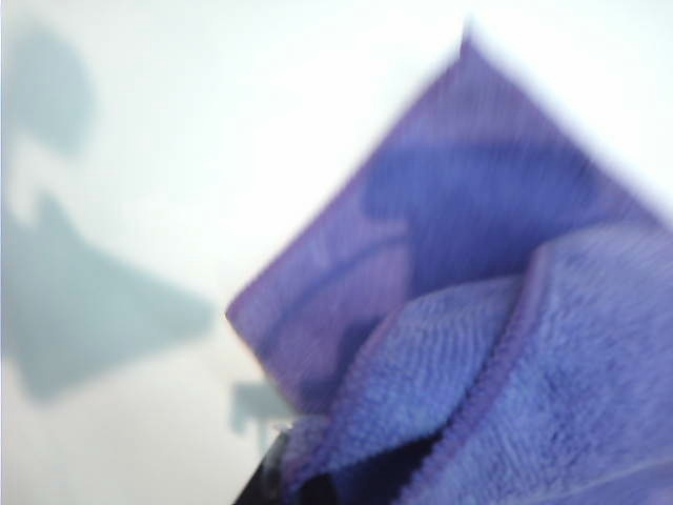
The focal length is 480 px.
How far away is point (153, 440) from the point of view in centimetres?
22.2

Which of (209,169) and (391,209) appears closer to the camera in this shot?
(391,209)

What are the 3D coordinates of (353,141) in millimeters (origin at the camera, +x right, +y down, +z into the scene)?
(5, -47, 206)

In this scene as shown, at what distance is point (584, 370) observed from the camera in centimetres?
11.9

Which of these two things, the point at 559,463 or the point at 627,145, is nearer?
the point at 559,463

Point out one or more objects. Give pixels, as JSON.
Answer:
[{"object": "fuzzy cloth", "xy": [495, 347]}]

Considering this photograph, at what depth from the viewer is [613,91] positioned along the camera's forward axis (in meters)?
0.19

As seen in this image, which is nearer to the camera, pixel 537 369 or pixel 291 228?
pixel 537 369

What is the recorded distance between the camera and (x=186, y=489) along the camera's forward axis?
0.717 ft

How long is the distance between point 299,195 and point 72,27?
13.7cm

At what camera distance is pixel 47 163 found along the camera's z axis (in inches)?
9.07

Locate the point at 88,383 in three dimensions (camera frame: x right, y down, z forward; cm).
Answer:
(-12.0, 6.3, 22.8)

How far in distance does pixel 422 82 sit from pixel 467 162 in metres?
0.05

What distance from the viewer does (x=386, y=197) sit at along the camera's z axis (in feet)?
0.61

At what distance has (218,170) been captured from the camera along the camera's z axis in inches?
8.51

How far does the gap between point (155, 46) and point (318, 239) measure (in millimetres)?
119

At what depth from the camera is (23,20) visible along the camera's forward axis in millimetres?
231

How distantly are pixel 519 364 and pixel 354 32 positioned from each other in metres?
0.15
